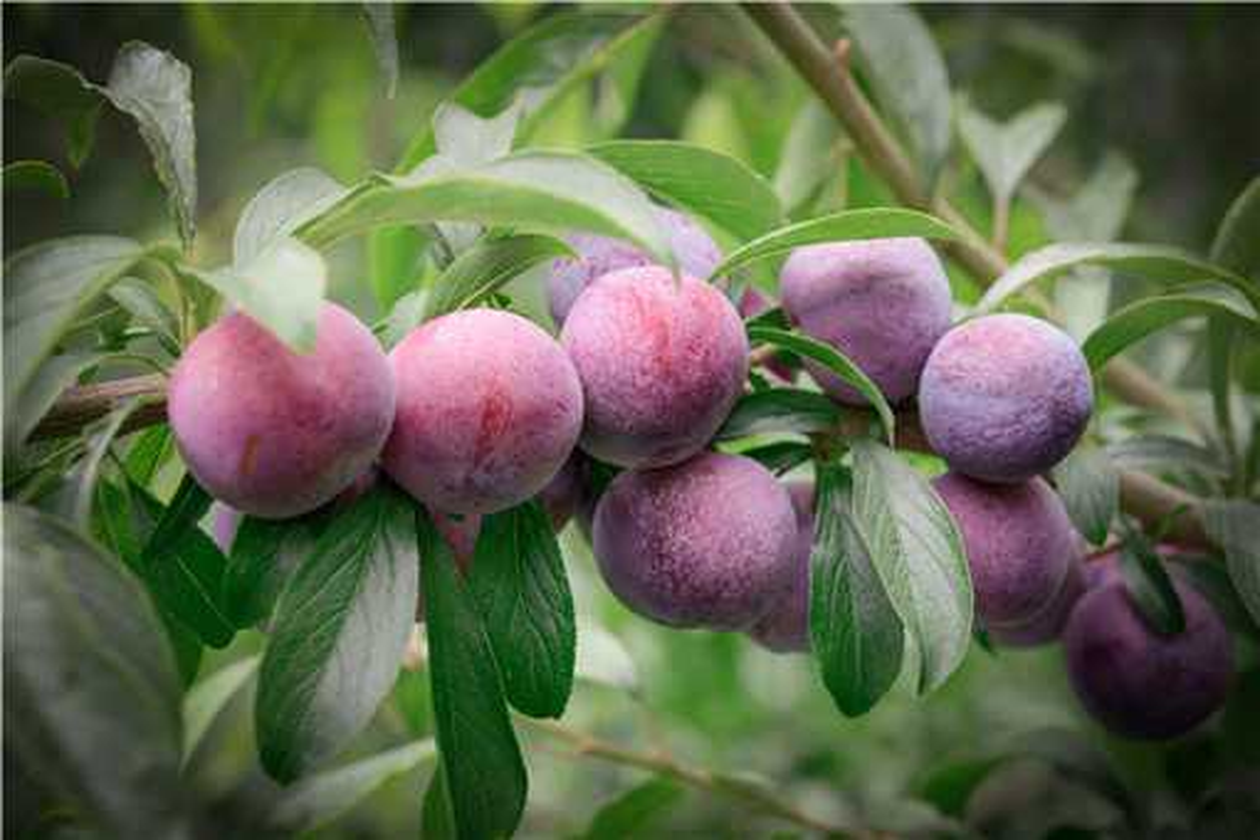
Q: Depth estimate for the cluster of plum seen at x=660, y=433, please.
A: About 441mm
Q: Work out how far the narrow pointed leaf seen at x=337, y=636 is from the camera's viewpoint.
A: About 428mm
Q: Tell me the distance between the camera and the plum seen at x=280, y=413.
A: About 403mm
Q: Checking: how far is the green leaf seen at x=502, y=201 from my camera right now?
A: About 404mm
Q: How far from the camera would you say the spot at x=245, y=569 is?
A: About 439mm
Q: How far is the spot at x=658, y=495 from where the picture was taken?
A: About 463mm
Q: Please report the distance between the lens and the spot at x=273, y=445.
A: About 404mm
Q: How far is the spot at x=273, y=221 from where the picture was taken?
A: About 437mm
